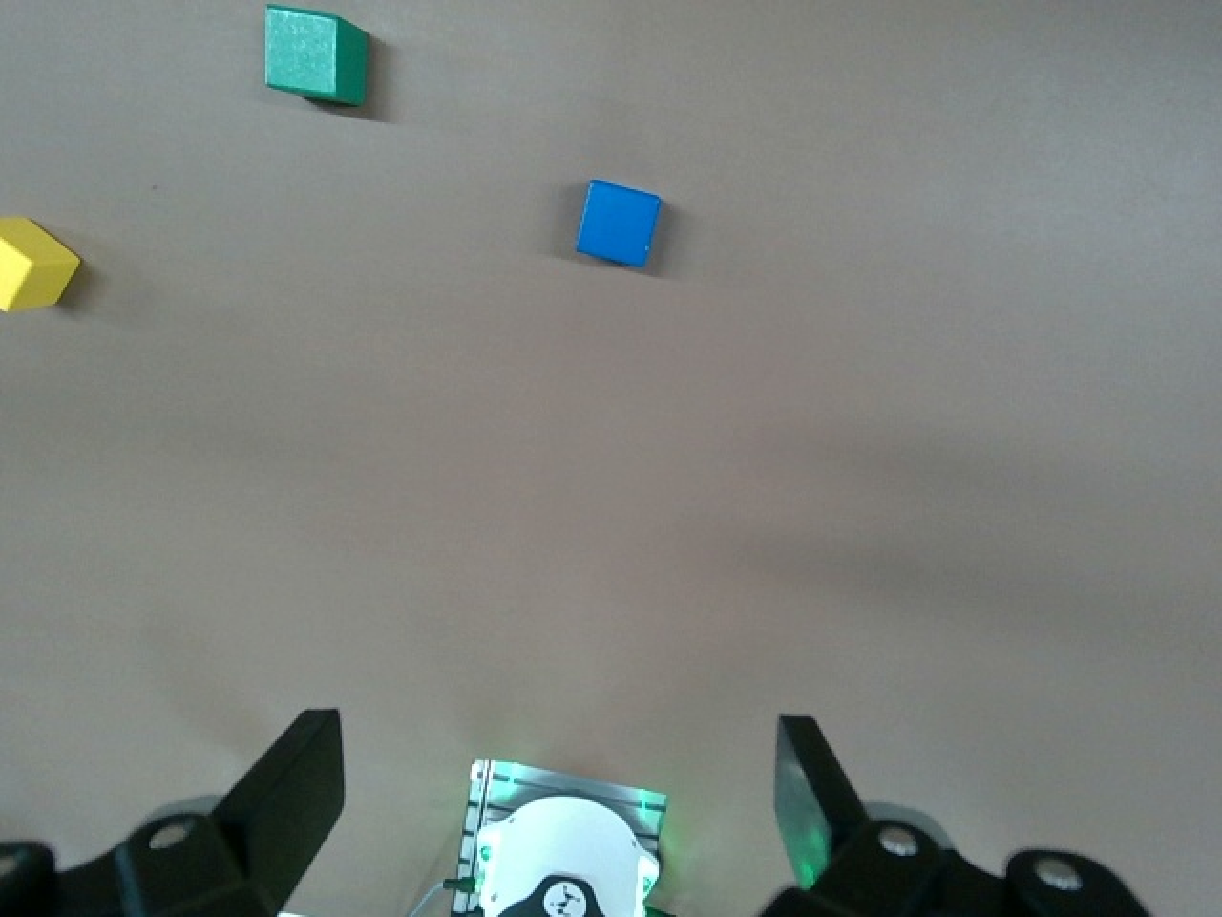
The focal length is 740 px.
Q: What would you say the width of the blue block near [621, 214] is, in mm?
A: Roughly 49 mm.
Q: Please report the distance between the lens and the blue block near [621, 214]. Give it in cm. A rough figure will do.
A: 51 cm or so.
